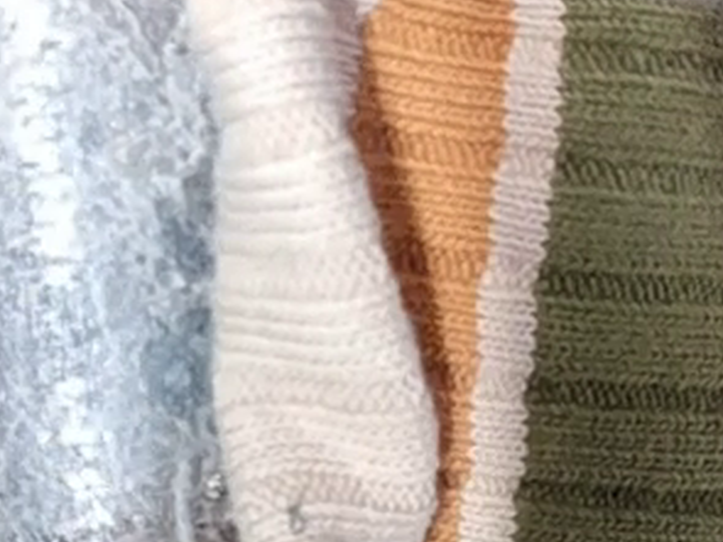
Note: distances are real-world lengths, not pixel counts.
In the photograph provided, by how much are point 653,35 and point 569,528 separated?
55 millimetres

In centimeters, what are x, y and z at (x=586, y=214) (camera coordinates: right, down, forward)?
(2.4, -0.6, 8.8)

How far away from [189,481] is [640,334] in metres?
0.055

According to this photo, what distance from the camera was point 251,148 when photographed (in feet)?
0.249

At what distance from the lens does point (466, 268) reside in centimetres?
8.8

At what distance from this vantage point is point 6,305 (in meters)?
0.094

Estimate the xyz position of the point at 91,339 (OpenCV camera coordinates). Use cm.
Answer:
(-3.2, 0.8, 9.5)

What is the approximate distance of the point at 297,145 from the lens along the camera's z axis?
0.076 meters

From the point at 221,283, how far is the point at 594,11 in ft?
0.161

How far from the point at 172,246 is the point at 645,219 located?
2.09 inches

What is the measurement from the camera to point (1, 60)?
93mm

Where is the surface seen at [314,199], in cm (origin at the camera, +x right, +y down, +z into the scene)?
(-0.4, -0.6, 7.6)

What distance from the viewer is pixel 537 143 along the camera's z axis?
8.7cm

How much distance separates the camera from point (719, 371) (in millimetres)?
89

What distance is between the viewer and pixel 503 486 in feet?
0.290

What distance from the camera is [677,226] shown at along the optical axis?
88mm

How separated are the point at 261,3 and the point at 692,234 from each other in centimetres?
5.2

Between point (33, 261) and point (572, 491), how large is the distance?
67 millimetres
